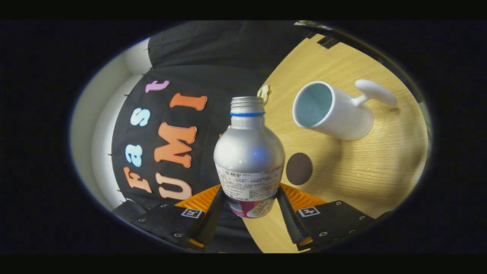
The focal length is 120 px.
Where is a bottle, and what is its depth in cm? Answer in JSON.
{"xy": [249, 148], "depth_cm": 8.9}
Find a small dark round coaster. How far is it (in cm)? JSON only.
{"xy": [299, 164], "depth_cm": 22.3}
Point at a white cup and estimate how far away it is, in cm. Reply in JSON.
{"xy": [333, 113], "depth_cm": 8.1}
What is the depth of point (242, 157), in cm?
8.9
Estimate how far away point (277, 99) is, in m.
0.38
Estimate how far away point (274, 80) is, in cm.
42.5
